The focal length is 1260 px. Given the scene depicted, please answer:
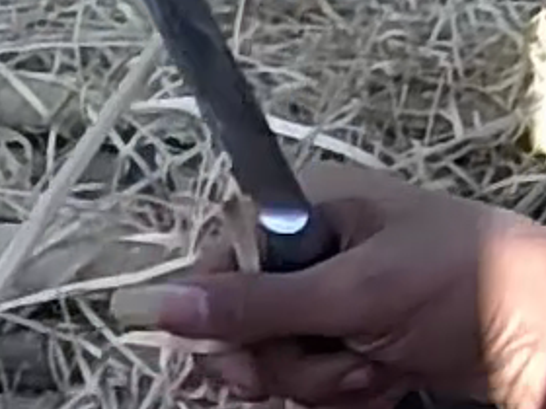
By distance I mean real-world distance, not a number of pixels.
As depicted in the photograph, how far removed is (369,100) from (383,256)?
1.680ft

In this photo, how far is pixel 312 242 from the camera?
36.9 centimetres

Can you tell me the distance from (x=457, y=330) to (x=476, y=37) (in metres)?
0.571

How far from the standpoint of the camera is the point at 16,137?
2.853ft

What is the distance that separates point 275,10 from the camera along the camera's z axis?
0.959 meters

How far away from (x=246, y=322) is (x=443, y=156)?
478 millimetres

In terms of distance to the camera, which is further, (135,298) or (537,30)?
(537,30)

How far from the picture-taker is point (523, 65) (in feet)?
2.880

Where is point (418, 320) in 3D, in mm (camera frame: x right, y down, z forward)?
(40, 32, 349)

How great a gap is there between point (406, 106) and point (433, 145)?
0.058 meters

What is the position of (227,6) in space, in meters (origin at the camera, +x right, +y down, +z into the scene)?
(-0.033, -0.144, 0.914)

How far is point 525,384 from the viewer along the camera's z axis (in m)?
0.368

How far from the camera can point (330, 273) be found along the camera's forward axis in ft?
1.147

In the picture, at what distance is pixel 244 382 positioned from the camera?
0.358m

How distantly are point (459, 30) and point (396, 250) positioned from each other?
1.898ft

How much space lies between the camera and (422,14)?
0.928m

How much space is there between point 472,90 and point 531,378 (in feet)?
1.759

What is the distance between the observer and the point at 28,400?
78.1 centimetres

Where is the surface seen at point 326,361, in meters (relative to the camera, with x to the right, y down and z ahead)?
(0.015, 0.045, 0.364)
